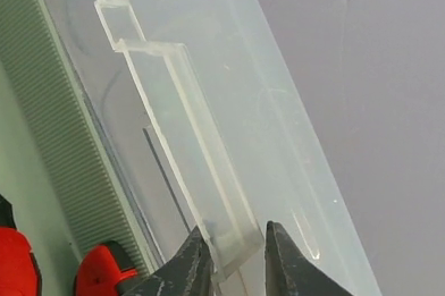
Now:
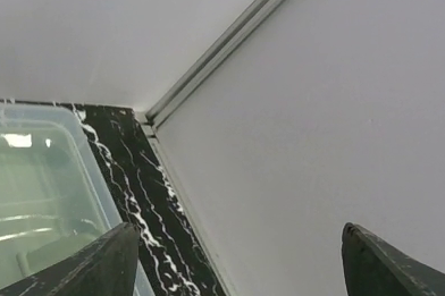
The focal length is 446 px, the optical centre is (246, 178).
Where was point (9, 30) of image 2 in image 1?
out of view
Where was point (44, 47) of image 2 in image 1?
out of view
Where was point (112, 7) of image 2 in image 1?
out of view
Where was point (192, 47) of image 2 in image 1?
out of view
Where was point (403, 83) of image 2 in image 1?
out of view
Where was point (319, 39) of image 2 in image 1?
out of view
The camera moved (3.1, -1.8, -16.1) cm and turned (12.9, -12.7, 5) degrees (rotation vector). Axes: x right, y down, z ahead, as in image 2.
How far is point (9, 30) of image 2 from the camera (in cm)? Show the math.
Match in image 1: out of view, so can't triangulate
Depth by eye ≈ 52.8 cm
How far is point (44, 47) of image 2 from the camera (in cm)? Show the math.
Match in image 1: out of view, so can't triangulate
Depth by eye ≈ 58.2 cm
